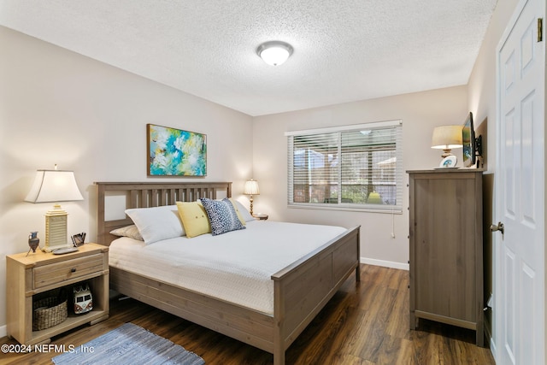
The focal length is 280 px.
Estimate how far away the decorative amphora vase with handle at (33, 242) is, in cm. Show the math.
Opposite edges: (34, 231), (33, 253)
True span ≈ 17.6 cm
Span in the image = √((34 - 33)² + (253 - 231)²) = 22 px
Depth = focal length × true span / span in the image = 280 × 17.6 / 22 = 224.0 cm
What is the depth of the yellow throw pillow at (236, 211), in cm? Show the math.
Opposite edges: (229, 198), (244, 226)
True span ≈ 40.4 cm
Span in the image = √((244 - 229)² + (226 - 198)²) = 32 px
Depth = focal length × true span / span in the image = 280 × 40.4 / 32 = 353.5 cm
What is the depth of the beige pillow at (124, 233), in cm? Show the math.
Opposite edges: (109, 232), (143, 239)
True span ≈ 35.5 cm
Span in the image = √((143 - 109)² + (239 - 232)²) = 35 px
Depth = focal length × true span / span in the image = 280 × 35.5 / 35 = 284.0 cm
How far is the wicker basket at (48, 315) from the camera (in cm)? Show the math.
Opposite edges: (32, 314), (67, 314)
True span ≈ 28.6 cm
Span in the image = 67 - 32 = 35 px
Depth = focal length × true span / span in the image = 280 × 28.6 / 35 = 228.8 cm
